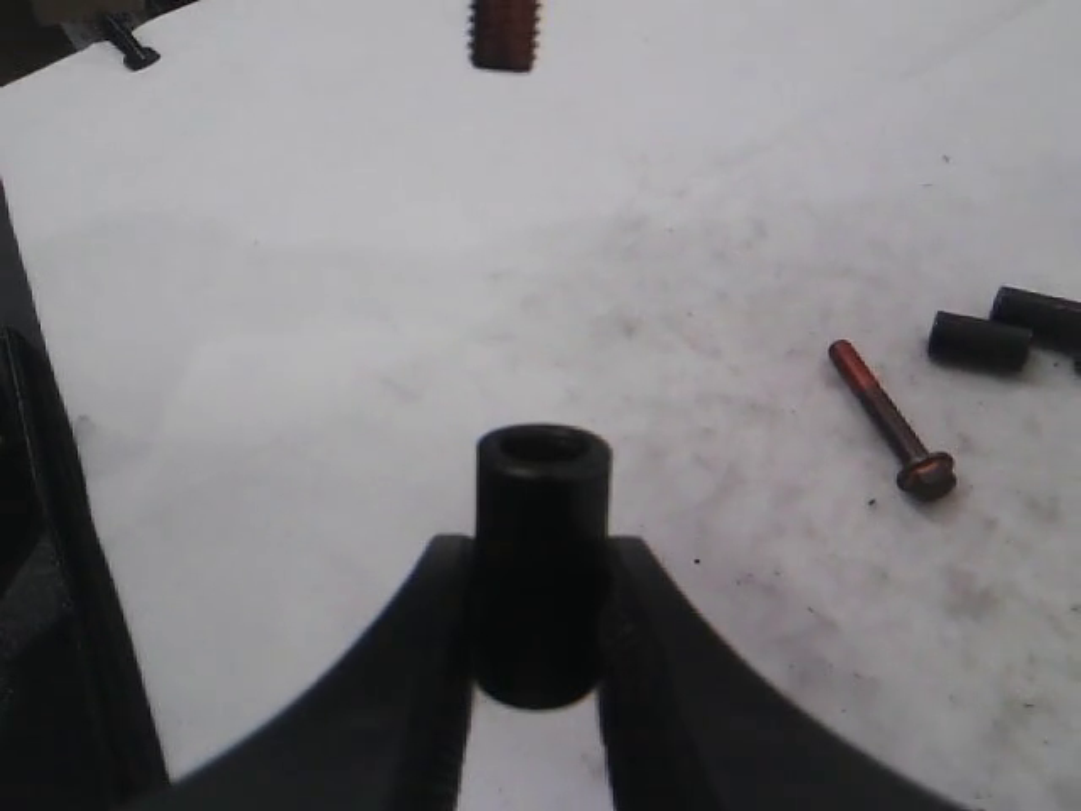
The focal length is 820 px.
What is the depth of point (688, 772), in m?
0.07
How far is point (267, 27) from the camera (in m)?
0.58
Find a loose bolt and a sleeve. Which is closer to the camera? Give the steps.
Loose bolt: pixel (894, 424), depth ≈ 31.1 cm
Sleeve: pixel (541, 490), depth ≈ 10.5 cm
Depths: 10.5 < 31.1
Closer to the camera: sleeve
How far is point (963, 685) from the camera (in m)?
0.26
